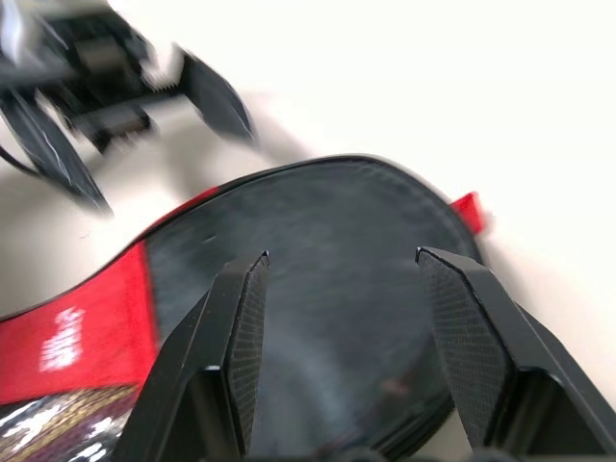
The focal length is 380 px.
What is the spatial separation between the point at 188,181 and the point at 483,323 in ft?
0.801

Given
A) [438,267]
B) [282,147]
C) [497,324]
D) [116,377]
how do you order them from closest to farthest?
[497,324]
[438,267]
[116,377]
[282,147]

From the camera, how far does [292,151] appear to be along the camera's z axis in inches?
11.04

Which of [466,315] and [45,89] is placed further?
[45,89]

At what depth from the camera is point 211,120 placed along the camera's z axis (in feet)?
0.682

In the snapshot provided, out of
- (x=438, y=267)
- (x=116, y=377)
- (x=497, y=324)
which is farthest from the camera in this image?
(x=116, y=377)

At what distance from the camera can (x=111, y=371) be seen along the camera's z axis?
0.174 meters

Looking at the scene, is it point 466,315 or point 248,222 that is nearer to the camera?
point 466,315

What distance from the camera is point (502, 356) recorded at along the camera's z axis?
0.202ft

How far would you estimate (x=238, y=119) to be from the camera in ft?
0.634

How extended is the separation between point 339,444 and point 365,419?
0.014m

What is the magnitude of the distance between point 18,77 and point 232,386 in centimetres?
18.6

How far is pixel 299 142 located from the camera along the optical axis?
11.24 inches

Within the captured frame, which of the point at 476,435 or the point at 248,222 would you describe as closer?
the point at 476,435

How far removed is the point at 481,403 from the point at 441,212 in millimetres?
146

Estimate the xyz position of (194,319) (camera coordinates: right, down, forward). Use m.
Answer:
(-0.020, 0.016, 0.070)

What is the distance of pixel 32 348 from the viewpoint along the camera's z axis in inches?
7.36

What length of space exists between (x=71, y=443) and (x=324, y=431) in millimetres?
107

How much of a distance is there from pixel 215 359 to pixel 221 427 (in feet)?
0.043

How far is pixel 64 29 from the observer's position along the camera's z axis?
7.09 inches

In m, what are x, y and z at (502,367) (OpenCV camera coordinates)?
(0.033, 0.022, 0.062)

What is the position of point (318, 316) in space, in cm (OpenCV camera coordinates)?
(0.7, 4.1, 18.3)

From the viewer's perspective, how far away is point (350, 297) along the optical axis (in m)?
0.186
